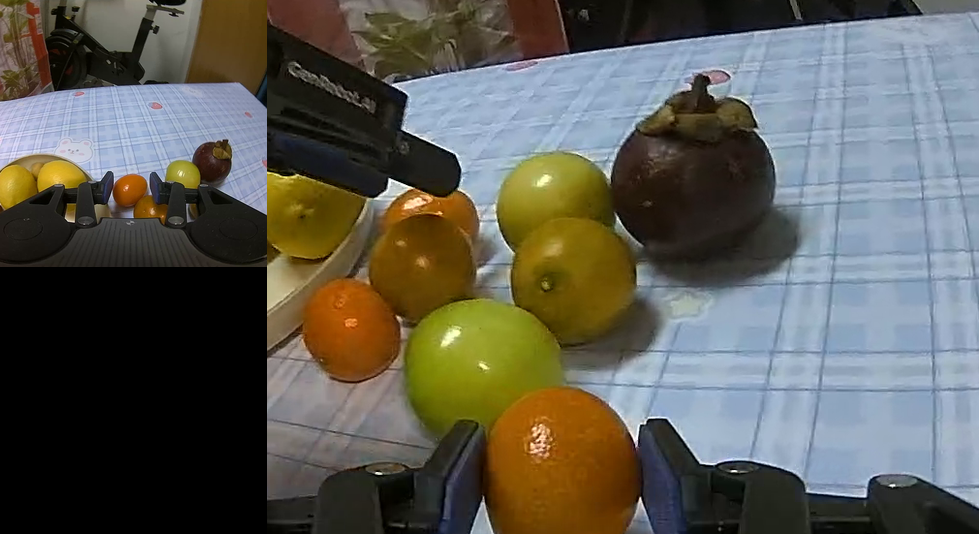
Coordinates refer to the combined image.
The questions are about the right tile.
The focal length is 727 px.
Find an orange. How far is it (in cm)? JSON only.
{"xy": [564, 477], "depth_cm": 12.6}
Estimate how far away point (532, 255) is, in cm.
24.0
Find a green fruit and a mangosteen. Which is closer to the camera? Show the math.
Green fruit: pixel (483, 362), depth ≈ 20.7 cm
Mangosteen: pixel (694, 178), depth ≈ 24.4 cm
Comparison: 20.7 < 24.4
Answer: green fruit
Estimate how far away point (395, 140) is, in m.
0.228
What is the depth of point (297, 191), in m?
0.329
